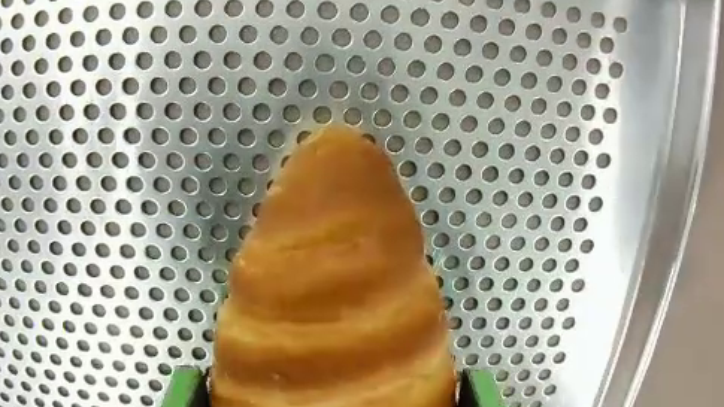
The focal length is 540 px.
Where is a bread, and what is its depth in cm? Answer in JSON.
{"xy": [333, 386], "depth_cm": 12.2}
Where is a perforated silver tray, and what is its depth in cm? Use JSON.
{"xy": [90, 70], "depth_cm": 13.8}
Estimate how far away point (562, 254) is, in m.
0.161
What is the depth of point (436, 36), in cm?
13.8
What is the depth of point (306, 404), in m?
0.122
